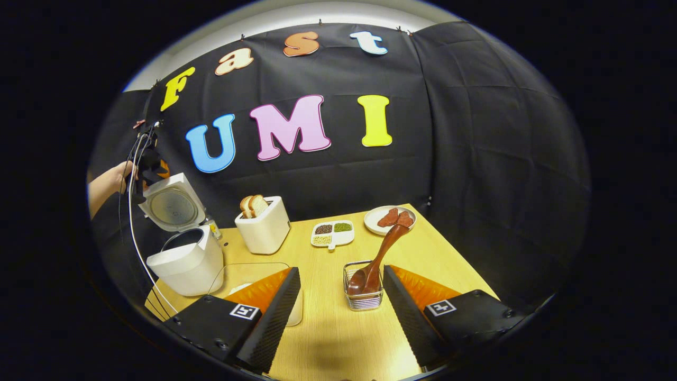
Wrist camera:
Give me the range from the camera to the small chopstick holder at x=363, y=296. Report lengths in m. Its depth is about 0.280 m.
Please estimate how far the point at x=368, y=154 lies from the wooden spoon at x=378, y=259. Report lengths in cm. It's about 63.9 cm.
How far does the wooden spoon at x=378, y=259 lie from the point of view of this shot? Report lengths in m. That's 0.303 m.
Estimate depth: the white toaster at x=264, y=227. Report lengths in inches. I'd estimate 20.1 in.
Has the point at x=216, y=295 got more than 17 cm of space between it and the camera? yes
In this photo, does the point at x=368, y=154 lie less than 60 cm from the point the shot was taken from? no
